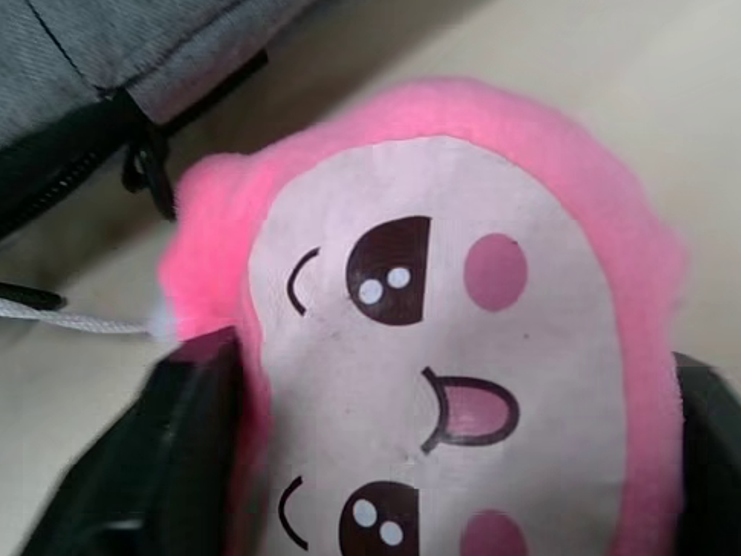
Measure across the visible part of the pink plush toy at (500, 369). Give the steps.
True span ~ 5.6 cm
Edges: (246, 369), (673, 369)
Span in the image = 673 - 246 = 427 px
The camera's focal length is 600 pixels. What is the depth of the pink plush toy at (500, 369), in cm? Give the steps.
Distance = focal length * true span / span in the image = 600 * 5.6 / 427 = 7.9 cm
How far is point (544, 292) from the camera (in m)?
0.072
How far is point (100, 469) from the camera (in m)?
0.066
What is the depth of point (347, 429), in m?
0.081
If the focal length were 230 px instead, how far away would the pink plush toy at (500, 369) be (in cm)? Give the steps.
Distance = focal length * true span / span in the image = 230 * 5.6 / 427 = 3.0 cm
